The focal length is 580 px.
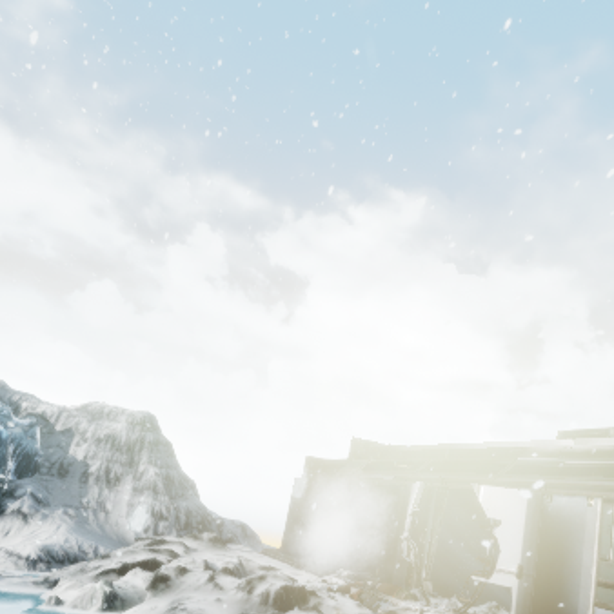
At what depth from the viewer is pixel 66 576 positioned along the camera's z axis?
15295 mm

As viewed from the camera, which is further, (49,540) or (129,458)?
(129,458)

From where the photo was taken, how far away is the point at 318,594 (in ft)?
39.7

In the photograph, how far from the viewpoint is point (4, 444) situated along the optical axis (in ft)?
71.1

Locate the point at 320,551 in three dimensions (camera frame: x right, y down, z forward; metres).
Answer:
(0.49, 8.04, 18.18)

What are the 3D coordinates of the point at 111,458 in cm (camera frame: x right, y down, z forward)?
(-727, 610, 2355)

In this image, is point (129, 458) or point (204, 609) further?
point (129, 458)

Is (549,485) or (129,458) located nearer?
(549,485)

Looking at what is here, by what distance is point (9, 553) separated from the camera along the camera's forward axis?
1679 cm

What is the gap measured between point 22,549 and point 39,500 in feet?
12.6

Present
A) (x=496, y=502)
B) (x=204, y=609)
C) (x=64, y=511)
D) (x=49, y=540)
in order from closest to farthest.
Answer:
(x=496, y=502)
(x=204, y=609)
(x=49, y=540)
(x=64, y=511)

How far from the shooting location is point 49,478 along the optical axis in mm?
22239

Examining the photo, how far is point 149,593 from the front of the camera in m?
13.4

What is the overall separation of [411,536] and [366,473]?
4214 millimetres

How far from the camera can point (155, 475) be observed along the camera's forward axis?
23.4 meters

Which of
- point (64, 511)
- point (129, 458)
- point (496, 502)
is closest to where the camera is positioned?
point (496, 502)

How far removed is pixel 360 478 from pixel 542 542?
844cm

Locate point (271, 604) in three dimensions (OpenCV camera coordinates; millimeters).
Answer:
(-687, 6119, 11437)

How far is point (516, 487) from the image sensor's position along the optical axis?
38.2 ft

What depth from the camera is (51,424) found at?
85.0ft

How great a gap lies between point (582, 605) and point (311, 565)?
9.79m

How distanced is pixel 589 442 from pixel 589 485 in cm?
382

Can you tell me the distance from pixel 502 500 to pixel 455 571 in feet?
46.4
